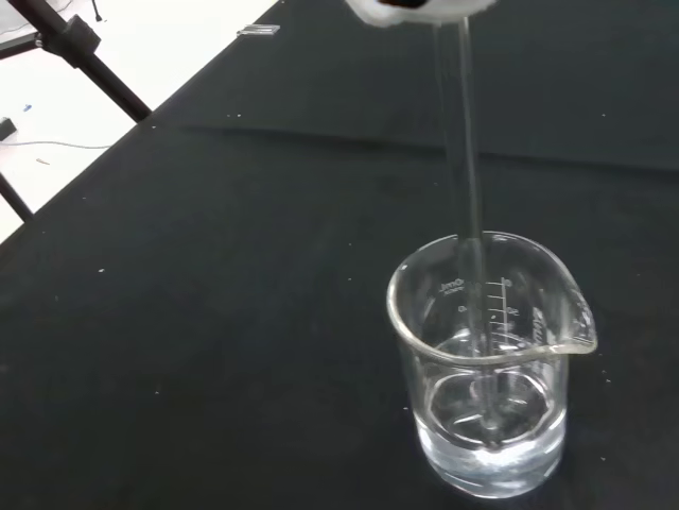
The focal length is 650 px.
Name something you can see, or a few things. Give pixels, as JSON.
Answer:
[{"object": "beaker", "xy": [488, 366]}]

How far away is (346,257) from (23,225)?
270 millimetres

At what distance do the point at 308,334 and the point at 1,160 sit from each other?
6.840 ft

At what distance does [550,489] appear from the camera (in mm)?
280

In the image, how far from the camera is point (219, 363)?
367 mm

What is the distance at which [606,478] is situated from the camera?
0.916 ft

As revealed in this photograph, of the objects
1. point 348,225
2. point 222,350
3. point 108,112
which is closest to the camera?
point 222,350

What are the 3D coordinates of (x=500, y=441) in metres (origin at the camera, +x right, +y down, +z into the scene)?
(0.063, 0.074, 0.262)

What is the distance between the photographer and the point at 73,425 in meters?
0.354

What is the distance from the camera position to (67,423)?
1.169 feet

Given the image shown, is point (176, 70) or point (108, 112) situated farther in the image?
point (176, 70)

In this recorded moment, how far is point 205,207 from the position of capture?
48.0 centimetres

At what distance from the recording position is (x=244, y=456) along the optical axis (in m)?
0.320

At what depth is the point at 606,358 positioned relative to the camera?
1.057 feet

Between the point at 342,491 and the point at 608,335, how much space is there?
0.155 m

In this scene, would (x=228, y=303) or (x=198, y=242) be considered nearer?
(x=228, y=303)

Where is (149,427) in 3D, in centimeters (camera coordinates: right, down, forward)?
(-10.2, 9.0, 34.4)

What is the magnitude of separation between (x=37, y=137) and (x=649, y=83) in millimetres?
2129
